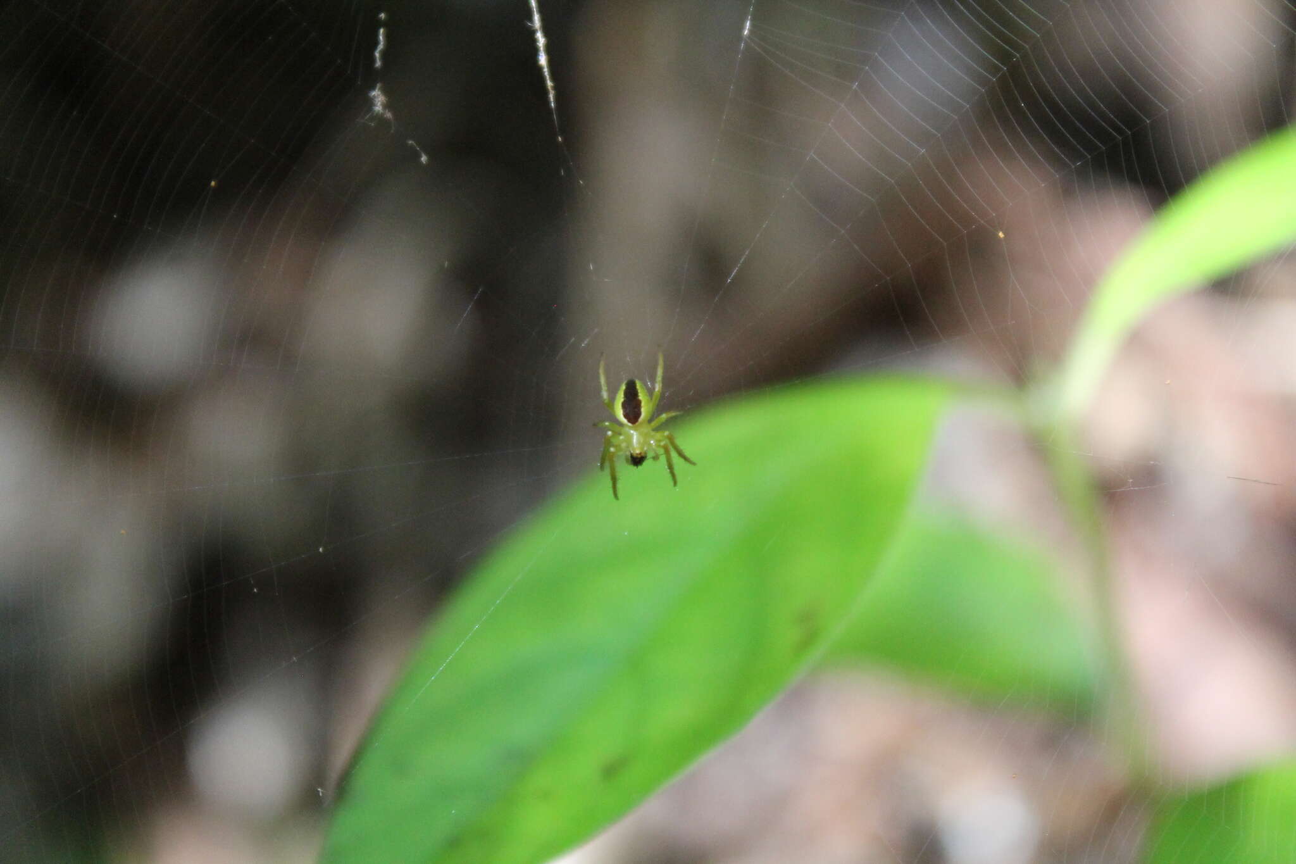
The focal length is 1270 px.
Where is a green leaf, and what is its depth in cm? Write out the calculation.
Location: (974, 619)
Opposite edges: (875, 580), (1098, 666)
Apparent span = √((1098 − 875)² + (666 − 580)²) = 239 px
True span ≈ 2.4 cm
Distance = focal length × true span ÷ apparent span = 1270 × 2.4 ÷ 239 = 12.8 cm
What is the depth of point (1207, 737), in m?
0.171
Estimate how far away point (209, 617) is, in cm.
18.9
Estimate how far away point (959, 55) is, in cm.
18.9
